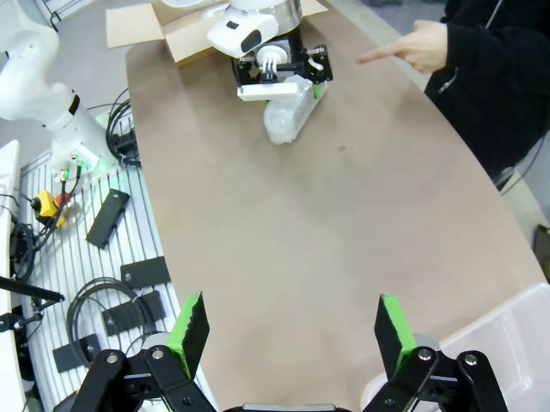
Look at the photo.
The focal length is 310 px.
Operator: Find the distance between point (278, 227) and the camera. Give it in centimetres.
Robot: The depth is 49.7 cm.
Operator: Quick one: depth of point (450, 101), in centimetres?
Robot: About 60.9 cm from the camera.
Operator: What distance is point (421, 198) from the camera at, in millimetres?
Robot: About 493 mm from the camera.
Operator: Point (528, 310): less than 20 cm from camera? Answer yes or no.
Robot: no
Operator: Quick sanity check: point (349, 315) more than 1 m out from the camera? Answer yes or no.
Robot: no
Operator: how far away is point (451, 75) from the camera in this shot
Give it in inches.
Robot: 22.5 in or so.
